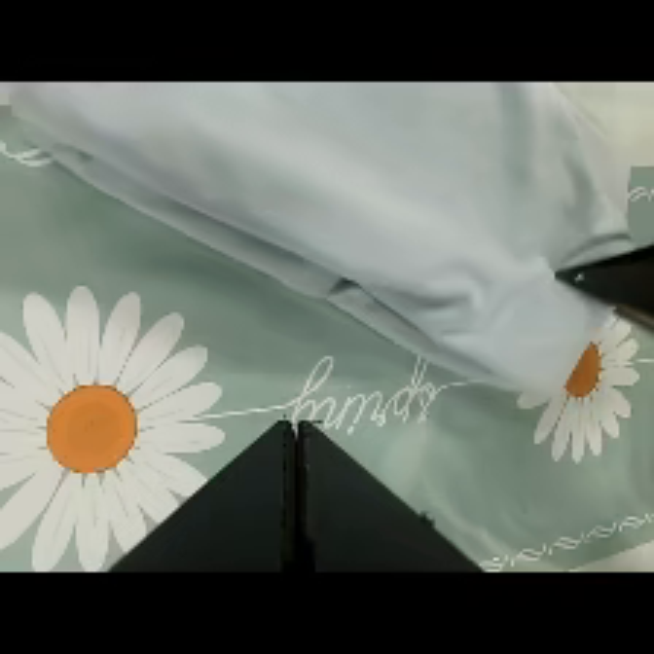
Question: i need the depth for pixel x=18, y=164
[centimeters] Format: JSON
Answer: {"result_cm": 27.7}

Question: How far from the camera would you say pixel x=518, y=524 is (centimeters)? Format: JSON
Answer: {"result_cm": 42.5}

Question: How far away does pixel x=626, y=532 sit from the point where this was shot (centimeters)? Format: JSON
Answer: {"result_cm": 48.0}

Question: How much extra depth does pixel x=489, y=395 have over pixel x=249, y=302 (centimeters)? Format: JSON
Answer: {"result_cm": 8.1}

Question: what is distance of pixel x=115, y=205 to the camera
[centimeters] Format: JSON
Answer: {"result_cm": 29.6}

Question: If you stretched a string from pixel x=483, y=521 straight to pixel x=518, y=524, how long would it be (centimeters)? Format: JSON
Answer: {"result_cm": 3.0}

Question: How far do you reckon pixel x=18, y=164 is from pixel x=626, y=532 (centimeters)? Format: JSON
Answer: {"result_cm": 43.9}

